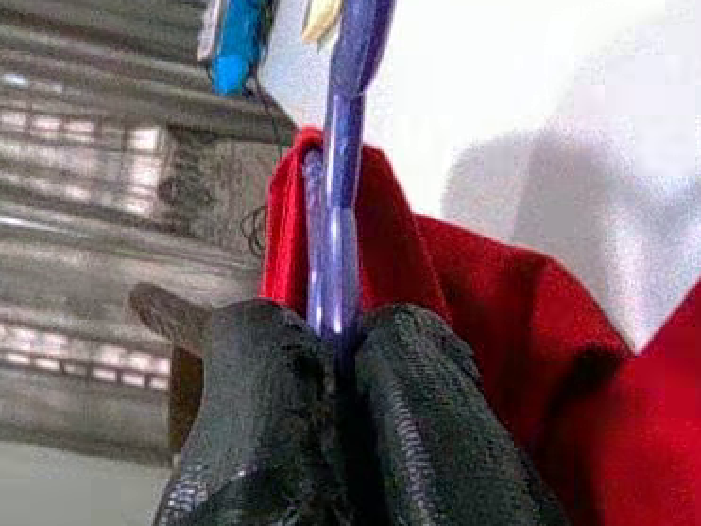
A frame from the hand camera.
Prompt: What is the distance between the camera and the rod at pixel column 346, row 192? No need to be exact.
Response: 10 cm

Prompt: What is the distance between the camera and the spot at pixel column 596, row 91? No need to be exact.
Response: 24 cm

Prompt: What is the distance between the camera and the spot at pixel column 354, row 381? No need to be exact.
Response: 9 cm

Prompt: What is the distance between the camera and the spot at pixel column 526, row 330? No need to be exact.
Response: 22 cm

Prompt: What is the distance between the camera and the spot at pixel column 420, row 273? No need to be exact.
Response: 17 cm

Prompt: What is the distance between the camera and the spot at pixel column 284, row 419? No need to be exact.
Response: 7 cm

